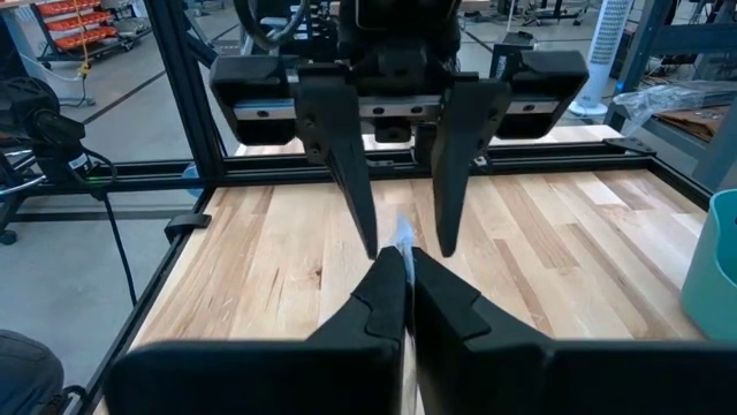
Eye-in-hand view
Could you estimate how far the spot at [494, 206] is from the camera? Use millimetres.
544
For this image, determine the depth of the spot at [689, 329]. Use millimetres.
360
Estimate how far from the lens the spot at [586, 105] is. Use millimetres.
2618
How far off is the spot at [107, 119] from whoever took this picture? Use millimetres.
2748
